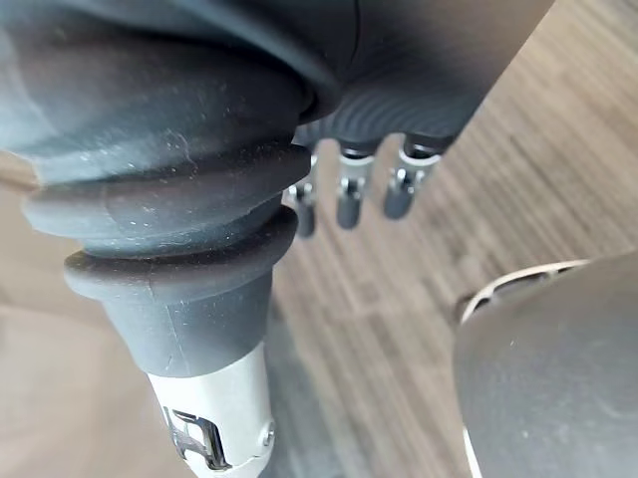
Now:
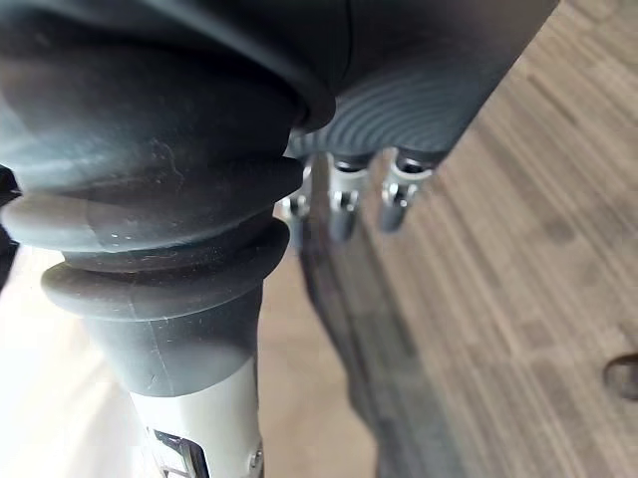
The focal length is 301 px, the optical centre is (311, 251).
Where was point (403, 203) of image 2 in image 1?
on the gripper
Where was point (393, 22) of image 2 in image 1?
on the gripper
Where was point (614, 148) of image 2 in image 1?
hidden
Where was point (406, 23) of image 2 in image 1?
on the gripper
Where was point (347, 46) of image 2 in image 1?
on the gripper
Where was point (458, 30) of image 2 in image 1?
on the gripper
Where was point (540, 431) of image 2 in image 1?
[373, 369]
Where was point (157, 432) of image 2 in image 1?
on the gripper
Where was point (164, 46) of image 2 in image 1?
on the gripper
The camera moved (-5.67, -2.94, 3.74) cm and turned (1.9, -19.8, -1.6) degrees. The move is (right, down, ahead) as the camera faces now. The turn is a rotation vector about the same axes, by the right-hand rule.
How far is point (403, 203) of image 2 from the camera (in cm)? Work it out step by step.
In image 1: it moves with the camera, so can't triangulate
Depth ~ 16.1 cm
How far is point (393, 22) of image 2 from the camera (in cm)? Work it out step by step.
In image 1: it moves with the camera, so can't triangulate
Depth ~ 5.8 cm
